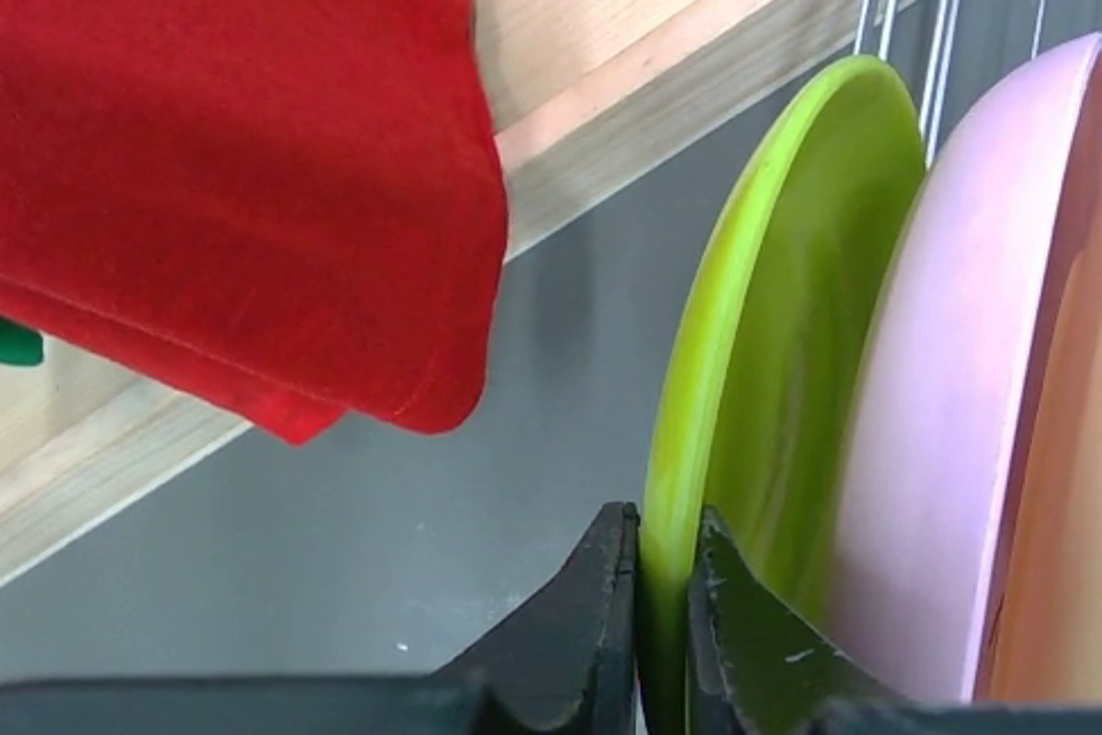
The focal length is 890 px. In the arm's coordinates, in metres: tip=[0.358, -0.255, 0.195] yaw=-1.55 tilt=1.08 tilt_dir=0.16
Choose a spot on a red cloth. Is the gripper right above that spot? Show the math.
Red cloth: pixel (209, 161)
Going straight down, the gripper lands at: (798, 557)
Offset right in the image ≈ -0.091 m
Offset up in the image ≈ 0.073 m
Image right, in the arm's axes = (cos(yaw), sin(yaw)) = (cos(-1.55), sin(-1.55)) = (0.021, -1.000)
Image up, in the arm's axes = (-sin(yaw), cos(yaw)) = (1.000, 0.021)
Move = offset right × image right + offset up × image up = -0.091 × (0.021, -1.000) + 0.073 × (1.000, 0.021) = (0.071, 0.093) m
Goal = tip + move = (0.358, -0.255) + (0.071, 0.093) = (0.429, -0.162) m
Distance to move = √(0.071² + 0.093²) = 0.117 m
Lined up (within 0.02 m)? 0.117 ≥ 0.02, so no
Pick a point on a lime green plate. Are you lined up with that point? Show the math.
Lime green plate: pixel (759, 394)
Going straight down, the gripper lands at: (798, 557)
Offset right in the image ≈ 0.013 m (measured in the arm's xy plane; from this camera angle, the point appears left of the landing spot)
Offset up in the image ≈ 0.028 m
Image right, in the arm's axes = (cos(yaw), sin(yaw)) = (cos(-1.55), sin(-1.55)) = (0.021, -1.000)
Image up, in the arm's axes = (-sin(yaw), cos(yaw)) = (1.000, 0.021)
Move = offset right × image right + offset up × image up = 0.013 × (0.021, -1.000) + 0.028 × (1.000, 0.021) = (0.028, -0.012) m
Goal = tip + move = (0.358, -0.255) + (0.028, -0.012) = (0.386, -0.267) m
Distance to move = √(0.028² + (-0.012)²) = 0.030 m
Lined up (within 0.02 m)? 0.030 ≥ 0.02, so no
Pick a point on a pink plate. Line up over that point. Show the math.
Pink plate: pixel (953, 365)
Going straight down, the gripper lands at: (798, 557)
Offset right in the image ≈ 0.047 m
Offset up in the image ≈ 0.017 m
Image right, in the arm's axes = (cos(yaw), sin(yaw)) = (cos(-1.55), sin(-1.55)) = (0.021, -1.000)
Image up, in the arm's axes = (-sin(yaw), cos(yaw)) = (1.000, 0.021)
Move = offset right × image right + offset up × image up = 0.047 × (0.021, -1.000) + 0.017 × (1.000, 0.021) = (0.018, -0.047) m
Goal = tip + move = (0.358, -0.255) + (0.018, -0.047) = (0.376, -0.302) m
Distance to move = √(0.018² + (-0.047)²) = 0.050 m
Already lined up (within 0.02 m)? 0.050 ≥ 0.02, so no
